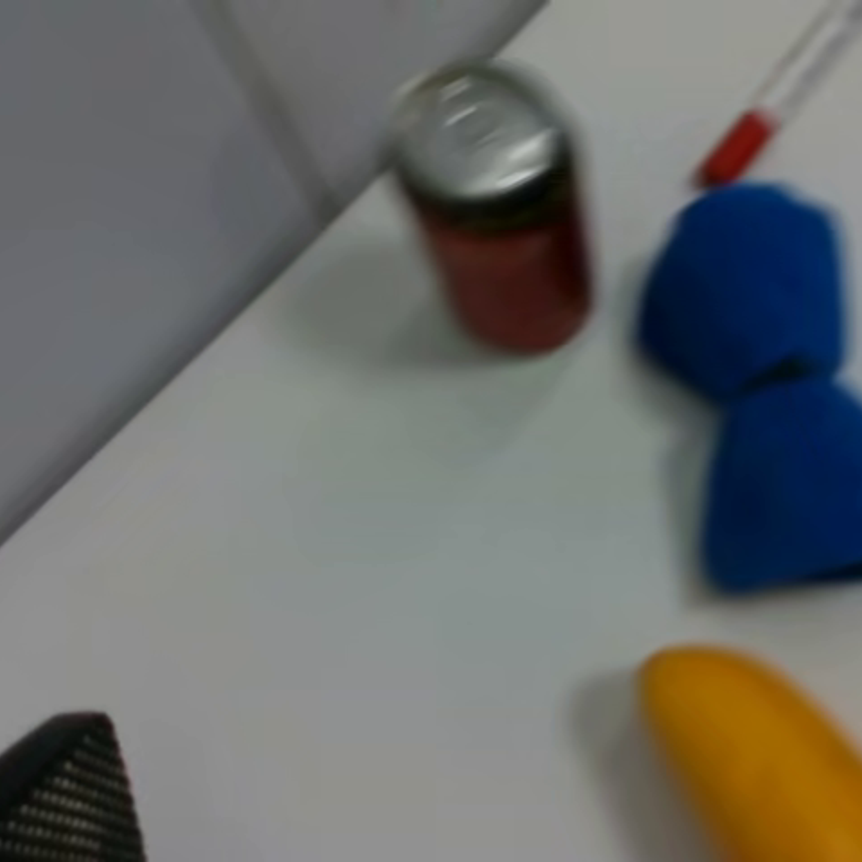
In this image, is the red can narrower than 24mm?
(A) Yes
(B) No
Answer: B
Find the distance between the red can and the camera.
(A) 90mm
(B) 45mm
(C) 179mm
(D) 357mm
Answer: D
